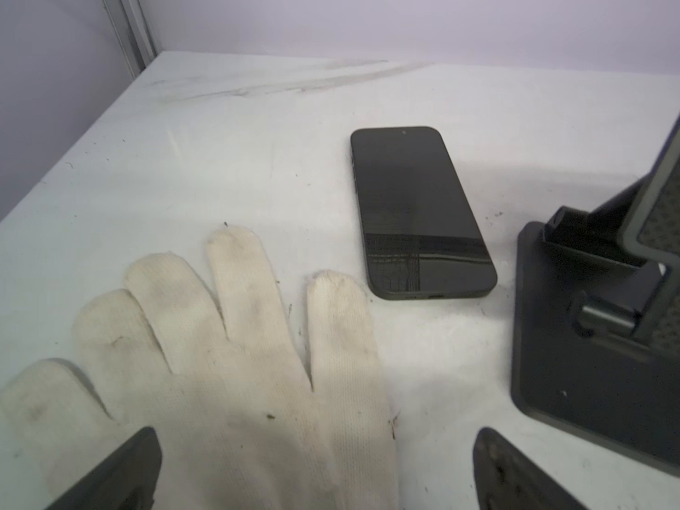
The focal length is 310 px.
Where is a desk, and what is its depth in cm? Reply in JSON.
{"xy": [172, 165], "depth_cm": 24.4}
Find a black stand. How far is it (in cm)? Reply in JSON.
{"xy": [603, 410], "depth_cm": 13.1}
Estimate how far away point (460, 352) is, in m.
0.153
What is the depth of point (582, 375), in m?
0.140
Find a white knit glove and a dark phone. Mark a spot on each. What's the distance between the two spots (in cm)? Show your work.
White knit glove: pixel (248, 389), depth ≈ 13.5 cm
Dark phone: pixel (421, 212), depth ≈ 20.7 cm
Difference in the image plane ≈ 12.9 cm
Depth difference = 20.7 - 13.5 = 7.2 cm
Total distance = sqrt(difference in the image plane^2 + depth difference^2) = sqrt(12.9^2 + 7.2^2) = 14.8 cm
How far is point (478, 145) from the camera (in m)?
0.257
